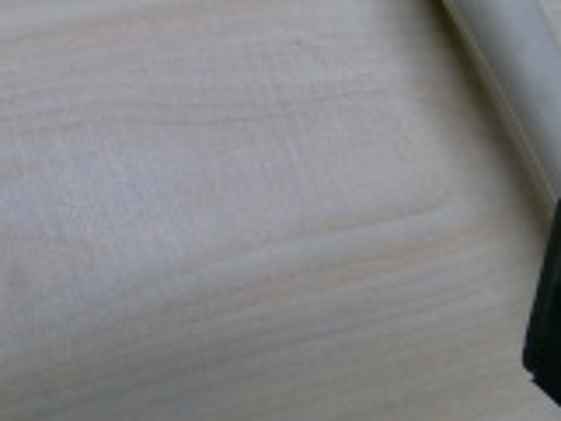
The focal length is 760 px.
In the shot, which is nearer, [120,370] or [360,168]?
[120,370]

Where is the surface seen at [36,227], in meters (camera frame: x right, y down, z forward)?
(-0.049, 0.003, 0.147)

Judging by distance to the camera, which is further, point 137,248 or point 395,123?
point 395,123

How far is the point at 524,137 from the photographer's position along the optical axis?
0.539 feet

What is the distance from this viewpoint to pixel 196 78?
0.547 ft

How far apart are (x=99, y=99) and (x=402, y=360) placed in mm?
81

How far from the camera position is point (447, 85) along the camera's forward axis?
180 millimetres

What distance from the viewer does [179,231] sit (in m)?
0.153

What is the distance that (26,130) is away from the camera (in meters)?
0.153

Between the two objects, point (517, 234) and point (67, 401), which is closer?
point (67, 401)

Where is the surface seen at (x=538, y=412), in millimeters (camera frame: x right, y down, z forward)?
(48, 39, 157)

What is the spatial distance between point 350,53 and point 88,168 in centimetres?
6.5

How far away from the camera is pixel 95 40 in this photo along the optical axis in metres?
0.165

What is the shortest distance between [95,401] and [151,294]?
24mm

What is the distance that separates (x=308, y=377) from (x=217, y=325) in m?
0.020

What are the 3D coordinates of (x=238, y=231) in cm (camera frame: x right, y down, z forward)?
(-0.9, 0.4, 15.6)

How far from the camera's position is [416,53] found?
181 millimetres

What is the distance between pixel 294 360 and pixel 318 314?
0.034ft

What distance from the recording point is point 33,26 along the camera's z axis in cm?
16.2

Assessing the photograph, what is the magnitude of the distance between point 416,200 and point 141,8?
73 mm

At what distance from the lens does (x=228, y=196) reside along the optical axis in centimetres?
15.9
